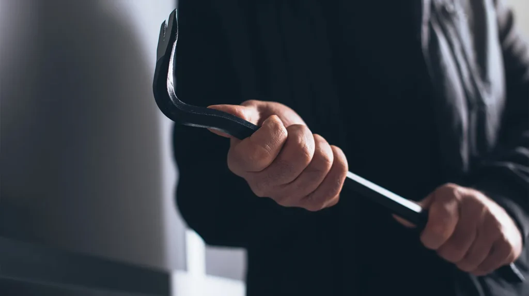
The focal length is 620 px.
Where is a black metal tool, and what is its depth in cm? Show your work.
Pixel: (248, 128)
Edge pixels: (155, 70), (523, 279)
Size in the image = sqrt((523 - 155)^2 + (279 - 70)^2) = 423 px
Real size ≈ 35.0 cm
Distance = focal length * real size / size in the image = 620 * 35.0 / 423 = 51.3 cm
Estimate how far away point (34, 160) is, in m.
0.650
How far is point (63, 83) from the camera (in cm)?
70.1
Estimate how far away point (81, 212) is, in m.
0.720
